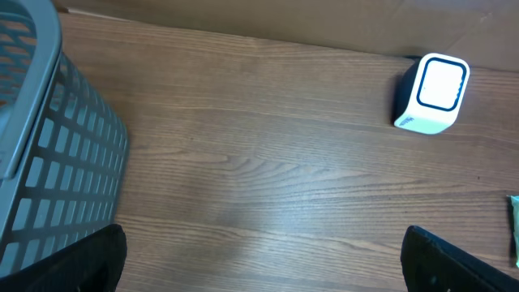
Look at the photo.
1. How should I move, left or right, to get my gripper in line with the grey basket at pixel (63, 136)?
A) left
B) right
A) left
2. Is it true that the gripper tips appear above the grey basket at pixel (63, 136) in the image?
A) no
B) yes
A) no
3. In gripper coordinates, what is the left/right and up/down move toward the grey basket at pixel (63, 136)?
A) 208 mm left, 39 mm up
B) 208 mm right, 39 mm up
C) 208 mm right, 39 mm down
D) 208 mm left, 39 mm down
D) 208 mm left, 39 mm down
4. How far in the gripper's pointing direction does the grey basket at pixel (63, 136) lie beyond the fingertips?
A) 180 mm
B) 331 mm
A) 180 mm
